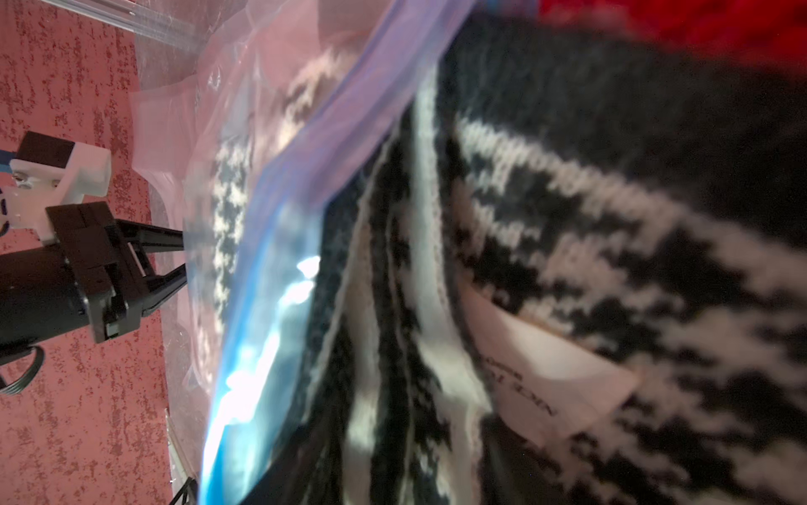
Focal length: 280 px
Please say if the scarf at (568, 219) is on the left or right of the tool.
Answer: right
